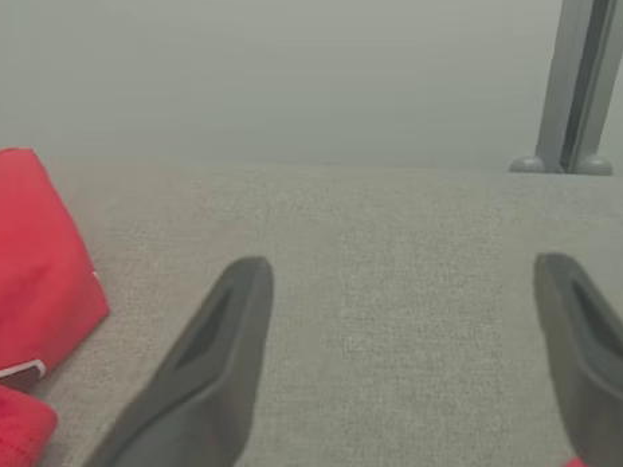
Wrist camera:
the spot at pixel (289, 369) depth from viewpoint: 27.8 centimetres.
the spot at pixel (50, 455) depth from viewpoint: 24.8 centimetres.
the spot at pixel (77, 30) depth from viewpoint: 71.7 centimetres.
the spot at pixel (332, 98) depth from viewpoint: 71.8 centimetres.
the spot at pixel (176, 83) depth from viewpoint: 73.5 centimetres.
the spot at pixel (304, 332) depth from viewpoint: 29.6 centimetres.
